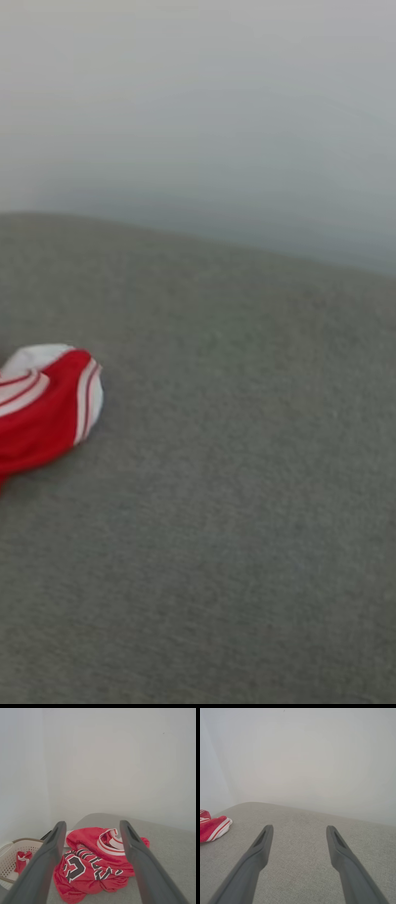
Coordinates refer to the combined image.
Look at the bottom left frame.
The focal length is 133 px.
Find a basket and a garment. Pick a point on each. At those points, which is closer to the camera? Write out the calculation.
Basket: pixel (5, 860), depth: about 59.4 cm
Garment: pixel (92, 860), depth: about 25.9 cm
Comparison: 25.9 < 59.4
Closer: garment
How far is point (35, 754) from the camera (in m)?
0.648
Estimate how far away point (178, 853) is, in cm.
34.7
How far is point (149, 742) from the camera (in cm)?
52.6
